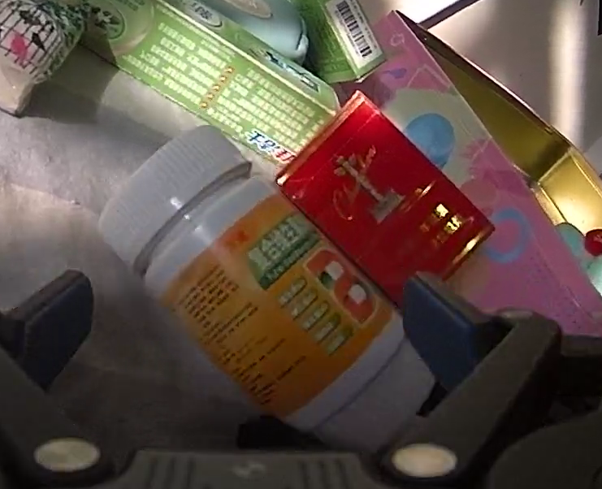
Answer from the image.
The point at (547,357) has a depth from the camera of 8.9 cm.
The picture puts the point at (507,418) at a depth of 7.4 cm.
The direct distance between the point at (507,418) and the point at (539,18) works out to 58.8 cm.
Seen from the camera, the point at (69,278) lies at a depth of 13.2 cm.
